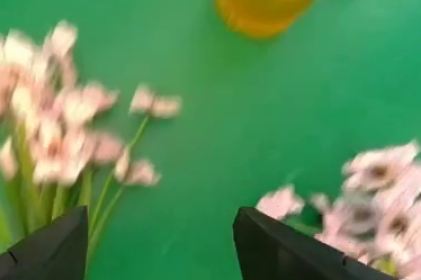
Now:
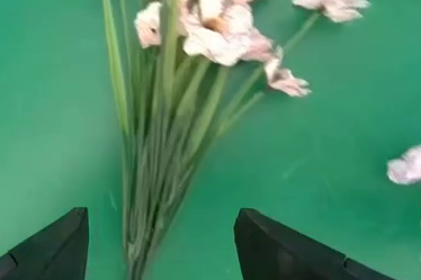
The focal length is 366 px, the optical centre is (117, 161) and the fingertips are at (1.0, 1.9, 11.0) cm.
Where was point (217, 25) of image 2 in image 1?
[58, 151]
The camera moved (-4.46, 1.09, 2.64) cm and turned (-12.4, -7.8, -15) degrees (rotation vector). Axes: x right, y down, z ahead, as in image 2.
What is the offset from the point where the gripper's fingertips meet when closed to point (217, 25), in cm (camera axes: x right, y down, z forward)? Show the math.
Same point in image 1: (58, 151)
Lens distortion: small
Without the rotation = (58, 151) rotated by (12.4, 7.8, 15) degrees = (122, 62)
Parallax in x = 122 - 217 = -95 px
Pixels from centre = 122 - 117 = 5 px
Depth = (focal length * move right - pixels from centre * move ahead) / parallax = (366 * (-4.46) - 5 * 2.64) / (-95) = (-1632.36 - 13.2) / (-95) = -1645.56 / (-95) = 17.3 cm
Right of the camera = (x - centre x) * depth / focal length = (217 - 117) * 17.3 / 366 = 4.7 cm
Down from the camera = (y - centre y) * depth / focal length = (25 - 161) * 17.3 / 366 = -6.4 cm
Offset = (right, down, depth) - fingertips = (4.7, -6.4, 17.3) - (1.0, 1.9, 11.0) = (3.7, -8.3, 6.3) cm
Between the fingers? no
